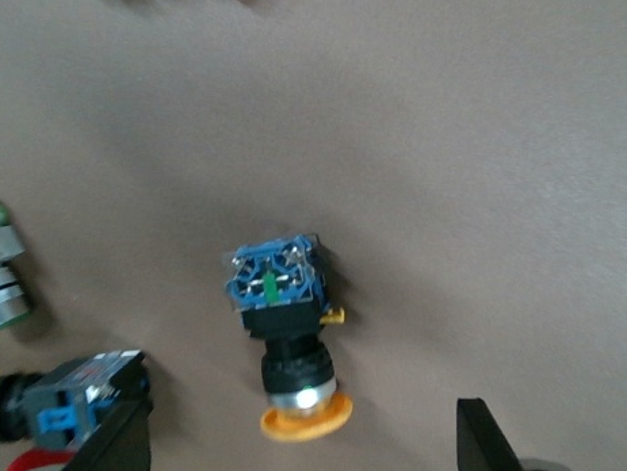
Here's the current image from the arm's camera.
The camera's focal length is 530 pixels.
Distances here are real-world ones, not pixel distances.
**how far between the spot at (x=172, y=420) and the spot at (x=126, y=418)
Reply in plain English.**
I'd say 11.9 cm.

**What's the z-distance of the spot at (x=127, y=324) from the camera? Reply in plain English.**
Somewhere near 24.7 cm.

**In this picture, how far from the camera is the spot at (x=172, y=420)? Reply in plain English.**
That's 25.1 cm.

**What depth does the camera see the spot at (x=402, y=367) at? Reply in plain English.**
Depth: 22.5 cm.

